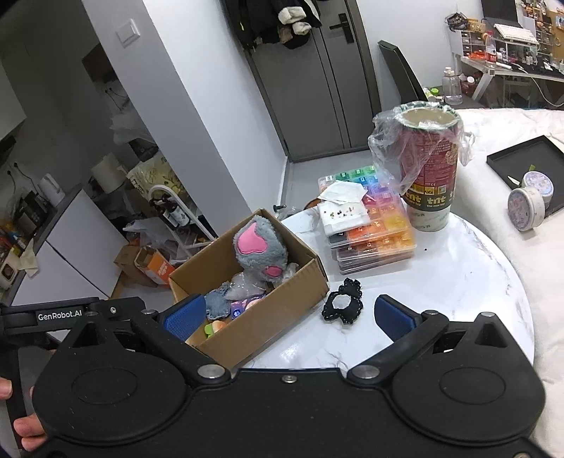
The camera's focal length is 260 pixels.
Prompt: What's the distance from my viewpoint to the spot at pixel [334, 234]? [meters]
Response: Roughly 0.406 m.

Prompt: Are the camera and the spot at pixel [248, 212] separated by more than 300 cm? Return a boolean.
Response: false

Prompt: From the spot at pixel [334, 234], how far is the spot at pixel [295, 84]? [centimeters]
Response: About 156.4 cm apart.

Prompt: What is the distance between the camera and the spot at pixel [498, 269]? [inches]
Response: The camera is 12.7 in from the spot at pixel [498, 269].

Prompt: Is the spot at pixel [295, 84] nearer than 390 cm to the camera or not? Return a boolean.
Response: true

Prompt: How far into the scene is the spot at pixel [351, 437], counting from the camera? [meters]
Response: It's about 0.036 m away.

